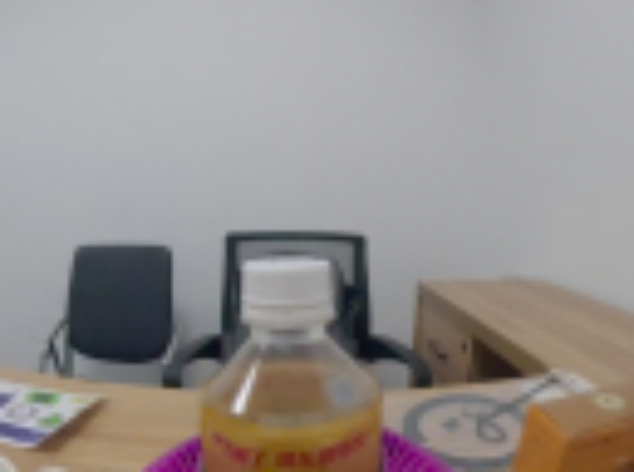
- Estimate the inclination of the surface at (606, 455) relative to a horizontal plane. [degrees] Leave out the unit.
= 90
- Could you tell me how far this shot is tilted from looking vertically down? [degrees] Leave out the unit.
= 85
